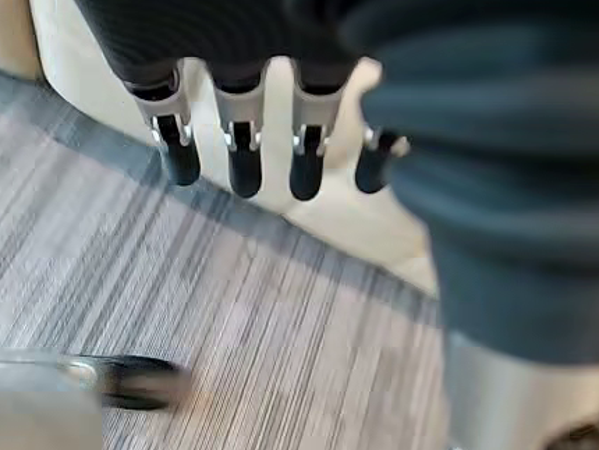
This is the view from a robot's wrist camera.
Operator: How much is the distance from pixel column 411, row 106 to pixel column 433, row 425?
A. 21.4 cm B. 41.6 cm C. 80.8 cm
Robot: C
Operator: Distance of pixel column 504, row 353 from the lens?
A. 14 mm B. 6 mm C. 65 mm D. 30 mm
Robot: C
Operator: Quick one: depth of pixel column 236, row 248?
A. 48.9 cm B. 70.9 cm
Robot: B
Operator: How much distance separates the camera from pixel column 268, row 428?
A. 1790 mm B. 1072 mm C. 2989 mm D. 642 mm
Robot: D
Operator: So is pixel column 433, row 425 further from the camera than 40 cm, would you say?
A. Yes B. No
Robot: A
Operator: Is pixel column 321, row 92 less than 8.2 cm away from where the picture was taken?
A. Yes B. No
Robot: B
